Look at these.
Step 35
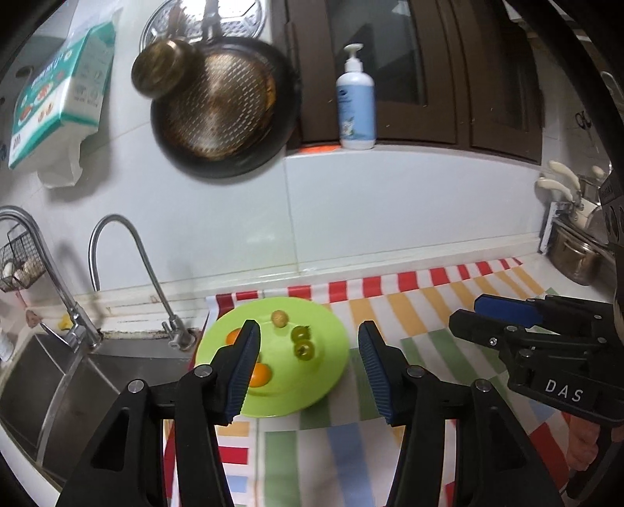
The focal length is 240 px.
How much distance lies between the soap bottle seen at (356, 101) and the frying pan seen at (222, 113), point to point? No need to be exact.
About 20 cm.
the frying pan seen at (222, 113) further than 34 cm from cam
No.
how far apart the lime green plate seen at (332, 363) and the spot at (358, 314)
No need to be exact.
About 12 cm.
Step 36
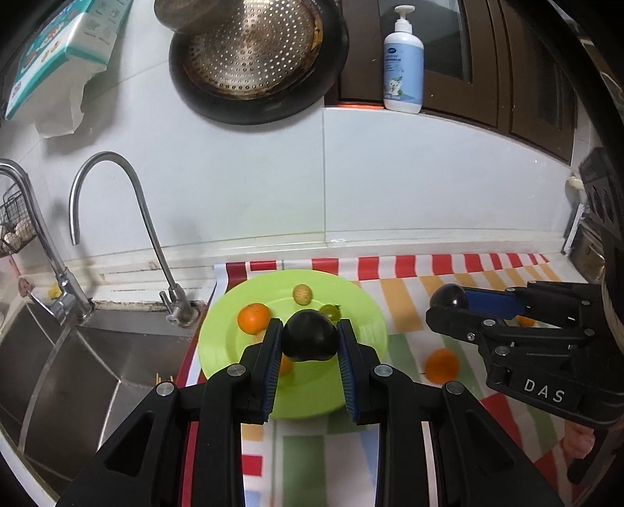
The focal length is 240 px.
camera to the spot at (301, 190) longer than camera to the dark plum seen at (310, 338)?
Yes.
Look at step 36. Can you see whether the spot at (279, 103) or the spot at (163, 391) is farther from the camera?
The spot at (279, 103).
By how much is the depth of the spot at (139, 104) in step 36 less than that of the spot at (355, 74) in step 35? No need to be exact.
6 cm.
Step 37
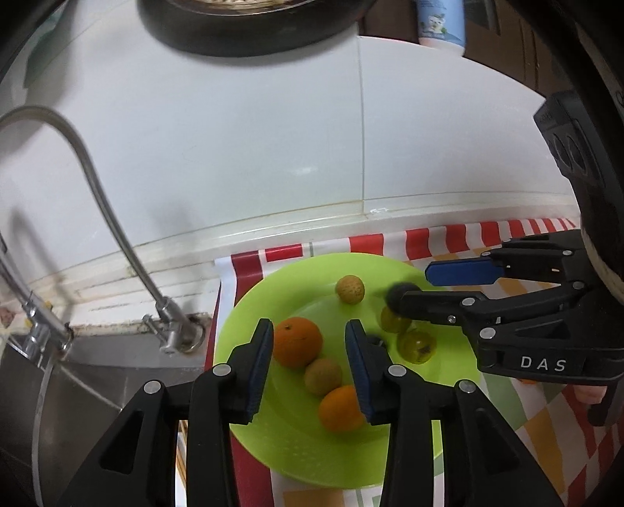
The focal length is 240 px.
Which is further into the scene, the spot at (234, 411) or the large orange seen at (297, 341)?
The large orange seen at (297, 341).
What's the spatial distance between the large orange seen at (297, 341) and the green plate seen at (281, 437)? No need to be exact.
About 7 cm.
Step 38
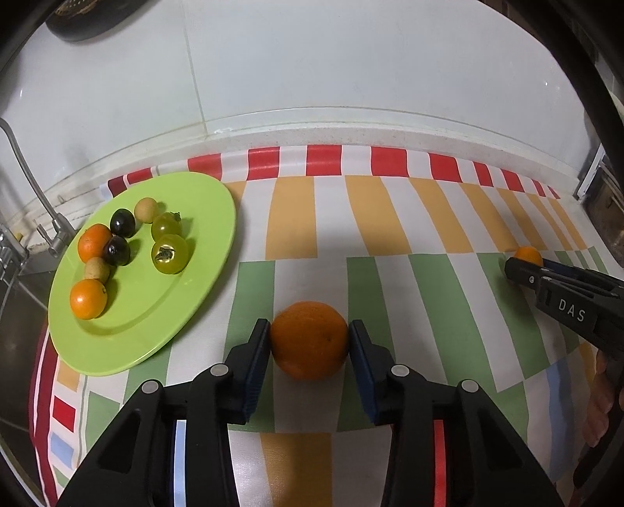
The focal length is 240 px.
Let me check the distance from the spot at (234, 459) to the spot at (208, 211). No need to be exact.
About 18 cm.
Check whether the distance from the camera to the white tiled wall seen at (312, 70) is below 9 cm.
No.
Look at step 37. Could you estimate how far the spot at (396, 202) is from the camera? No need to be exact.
About 27 cm.
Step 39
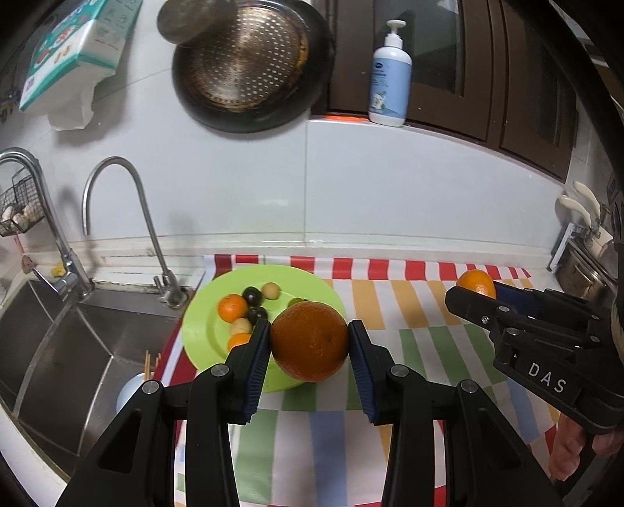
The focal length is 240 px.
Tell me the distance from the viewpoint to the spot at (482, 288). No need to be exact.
About 13 cm.
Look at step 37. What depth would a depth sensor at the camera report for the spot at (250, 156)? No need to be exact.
About 21 cm.
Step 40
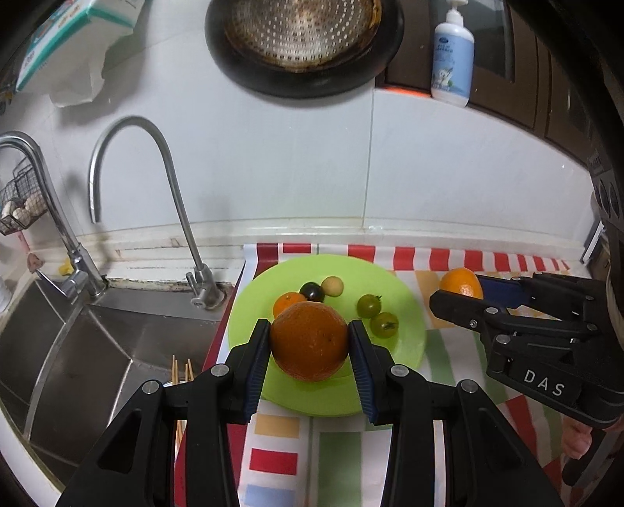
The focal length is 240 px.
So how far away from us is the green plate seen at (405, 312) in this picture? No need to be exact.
About 26 cm.
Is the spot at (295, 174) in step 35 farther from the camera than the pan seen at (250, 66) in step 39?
Yes.
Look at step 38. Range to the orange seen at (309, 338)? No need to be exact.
About 10 cm.
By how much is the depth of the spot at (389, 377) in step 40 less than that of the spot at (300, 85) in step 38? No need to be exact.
12 cm.
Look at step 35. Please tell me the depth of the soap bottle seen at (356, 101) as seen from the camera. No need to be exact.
About 30 cm.
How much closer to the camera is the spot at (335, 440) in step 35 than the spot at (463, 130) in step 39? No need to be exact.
13 cm.
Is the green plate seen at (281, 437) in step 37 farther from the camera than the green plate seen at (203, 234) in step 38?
No.
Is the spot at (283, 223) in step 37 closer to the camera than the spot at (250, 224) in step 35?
Yes.
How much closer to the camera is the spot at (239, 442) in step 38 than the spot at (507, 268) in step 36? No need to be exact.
26 cm.
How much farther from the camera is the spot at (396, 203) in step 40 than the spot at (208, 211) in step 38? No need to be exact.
14 cm.
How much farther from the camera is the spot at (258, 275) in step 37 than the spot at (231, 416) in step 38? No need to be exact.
21 cm.
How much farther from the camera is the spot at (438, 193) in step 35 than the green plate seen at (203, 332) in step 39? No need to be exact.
10 cm.
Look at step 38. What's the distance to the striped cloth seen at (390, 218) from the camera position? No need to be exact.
About 19 cm.
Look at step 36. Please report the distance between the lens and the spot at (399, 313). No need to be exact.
About 30 cm.
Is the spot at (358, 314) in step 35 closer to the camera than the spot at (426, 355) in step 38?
No.
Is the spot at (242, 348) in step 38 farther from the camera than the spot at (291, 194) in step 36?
No.
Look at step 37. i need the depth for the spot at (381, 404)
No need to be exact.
About 7 cm.
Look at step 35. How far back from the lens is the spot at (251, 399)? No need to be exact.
About 25 cm.
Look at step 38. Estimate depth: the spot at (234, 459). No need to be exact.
About 9 cm.
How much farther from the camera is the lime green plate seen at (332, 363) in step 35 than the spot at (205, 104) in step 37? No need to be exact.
12 cm.
